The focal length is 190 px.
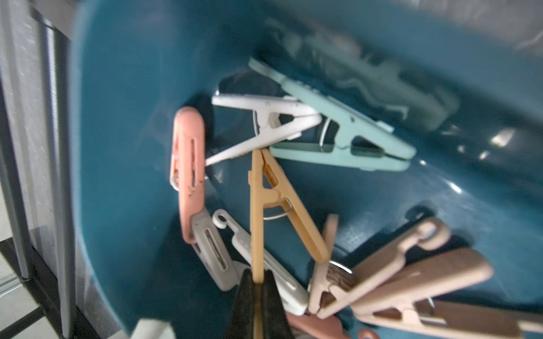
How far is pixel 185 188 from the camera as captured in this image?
0.363 ft

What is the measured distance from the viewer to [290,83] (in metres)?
0.083

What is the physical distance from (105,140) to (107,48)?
0.122 ft

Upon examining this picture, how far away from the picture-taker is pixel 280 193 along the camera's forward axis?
0.308ft

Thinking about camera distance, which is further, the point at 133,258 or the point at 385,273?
the point at 133,258

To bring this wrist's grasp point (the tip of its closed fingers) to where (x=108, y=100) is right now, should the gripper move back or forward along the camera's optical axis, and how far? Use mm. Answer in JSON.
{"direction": "back", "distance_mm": 20}

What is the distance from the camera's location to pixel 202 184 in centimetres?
11.6

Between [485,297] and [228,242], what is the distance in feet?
0.428

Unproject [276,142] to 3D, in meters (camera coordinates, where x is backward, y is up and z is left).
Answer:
(-0.096, 0.013, -0.007)

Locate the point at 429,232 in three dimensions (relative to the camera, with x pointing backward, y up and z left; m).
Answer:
(-0.083, -0.026, -0.074)

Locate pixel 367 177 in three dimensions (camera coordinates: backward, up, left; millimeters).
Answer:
(-88, -3, -49)

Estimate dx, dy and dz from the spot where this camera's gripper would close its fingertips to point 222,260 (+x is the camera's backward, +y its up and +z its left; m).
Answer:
(-0.027, -0.004, 0.026)

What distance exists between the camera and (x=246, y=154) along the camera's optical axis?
0.113 m

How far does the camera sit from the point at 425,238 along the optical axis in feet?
0.275

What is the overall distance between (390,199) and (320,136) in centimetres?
4.2

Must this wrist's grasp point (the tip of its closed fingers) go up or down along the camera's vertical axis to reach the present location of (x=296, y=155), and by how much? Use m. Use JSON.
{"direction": "up", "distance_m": 0.057}

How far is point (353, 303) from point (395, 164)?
7.1 cm

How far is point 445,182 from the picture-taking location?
0.075m

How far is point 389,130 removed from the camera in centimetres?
7.5

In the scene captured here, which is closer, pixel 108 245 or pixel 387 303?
pixel 387 303

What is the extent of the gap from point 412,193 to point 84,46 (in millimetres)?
132

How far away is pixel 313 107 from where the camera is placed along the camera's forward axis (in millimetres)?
80

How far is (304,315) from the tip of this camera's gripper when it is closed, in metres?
0.044

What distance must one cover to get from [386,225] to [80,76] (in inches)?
5.35

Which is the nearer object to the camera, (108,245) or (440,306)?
(440,306)
